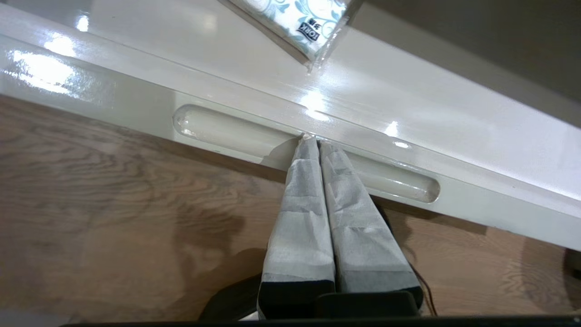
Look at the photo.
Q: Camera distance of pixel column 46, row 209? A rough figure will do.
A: 61 cm
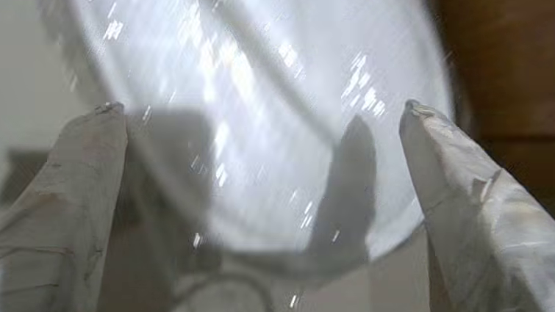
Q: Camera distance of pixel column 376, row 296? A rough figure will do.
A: 42 cm
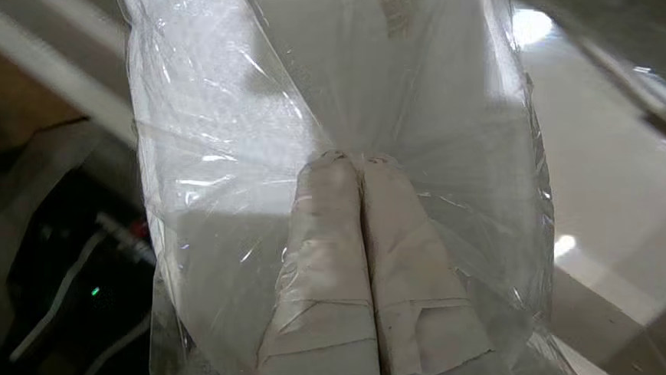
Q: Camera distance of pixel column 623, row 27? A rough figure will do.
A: 36 cm
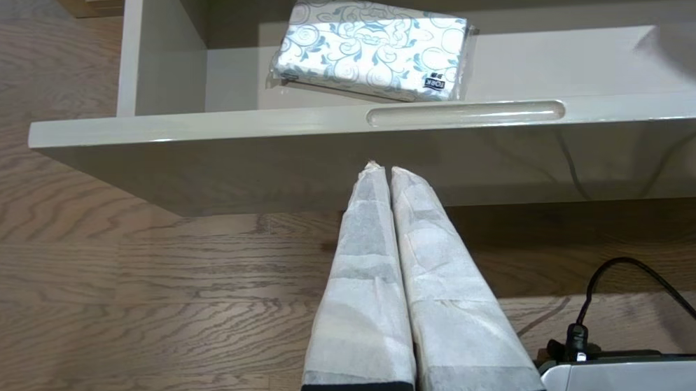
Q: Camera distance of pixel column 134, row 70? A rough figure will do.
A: 36 cm
